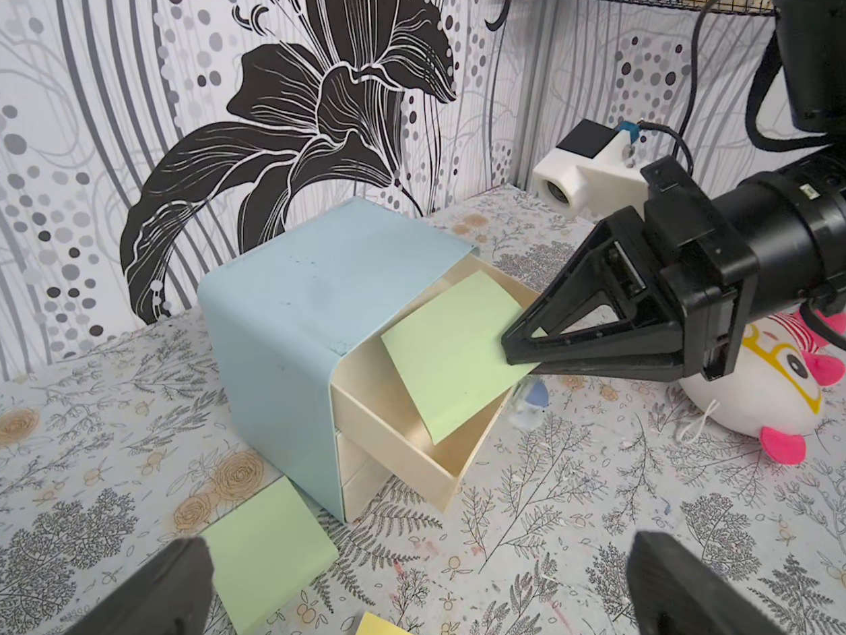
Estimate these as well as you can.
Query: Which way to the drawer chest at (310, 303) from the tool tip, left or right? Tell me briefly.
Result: Left, no doubt.
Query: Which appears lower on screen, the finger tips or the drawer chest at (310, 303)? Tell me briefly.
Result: The finger tips are lower in the image.
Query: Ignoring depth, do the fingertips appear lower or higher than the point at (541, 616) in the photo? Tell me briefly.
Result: The fingertips are higher in the photo.
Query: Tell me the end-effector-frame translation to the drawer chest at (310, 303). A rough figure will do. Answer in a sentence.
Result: The gripper should go 3 inches left, 2 inches down and 8 inches forward.
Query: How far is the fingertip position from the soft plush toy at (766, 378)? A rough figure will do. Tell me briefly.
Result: Around 17 inches, I'd say.
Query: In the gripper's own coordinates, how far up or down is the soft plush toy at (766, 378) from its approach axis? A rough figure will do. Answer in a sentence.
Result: It's 6 inches down.
